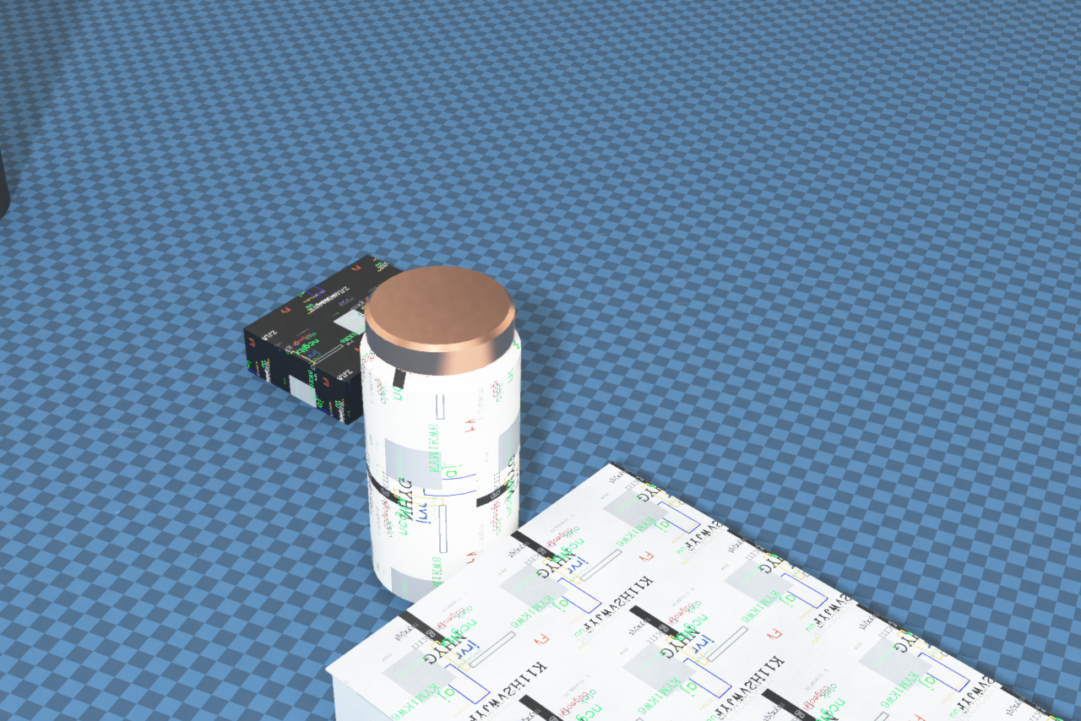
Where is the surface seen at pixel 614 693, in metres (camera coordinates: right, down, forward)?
(0.028, 0.125, 0.610)

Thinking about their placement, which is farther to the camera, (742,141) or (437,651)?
(742,141)

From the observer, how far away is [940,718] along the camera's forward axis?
23.72 inches

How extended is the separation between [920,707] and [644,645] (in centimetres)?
10.6

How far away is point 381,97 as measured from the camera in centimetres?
107.4

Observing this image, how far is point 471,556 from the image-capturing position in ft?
2.201

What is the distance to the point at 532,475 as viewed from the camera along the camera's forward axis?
76.4cm

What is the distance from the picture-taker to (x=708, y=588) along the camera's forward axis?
0.656 m

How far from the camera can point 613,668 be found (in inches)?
24.41

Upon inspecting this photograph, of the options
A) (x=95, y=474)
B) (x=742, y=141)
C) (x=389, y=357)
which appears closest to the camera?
(x=389, y=357)

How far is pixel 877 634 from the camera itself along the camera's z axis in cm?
63.7

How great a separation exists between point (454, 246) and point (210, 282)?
0.455 feet

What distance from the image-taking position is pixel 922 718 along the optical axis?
0.603 meters

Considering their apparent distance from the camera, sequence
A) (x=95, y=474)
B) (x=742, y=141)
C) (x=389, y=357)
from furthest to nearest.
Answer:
(x=742, y=141), (x=95, y=474), (x=389, y=357)

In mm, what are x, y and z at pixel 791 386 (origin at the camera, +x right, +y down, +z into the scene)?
(128, 13, 825)

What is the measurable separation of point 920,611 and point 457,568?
200mm

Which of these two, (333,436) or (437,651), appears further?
(333,436)

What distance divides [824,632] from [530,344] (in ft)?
0.881

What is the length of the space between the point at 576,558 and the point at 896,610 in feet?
0.469

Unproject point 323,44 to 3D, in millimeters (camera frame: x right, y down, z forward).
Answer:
(-152, -222, 1138)

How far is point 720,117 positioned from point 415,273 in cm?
46.1

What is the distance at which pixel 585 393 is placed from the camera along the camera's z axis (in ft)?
2.680
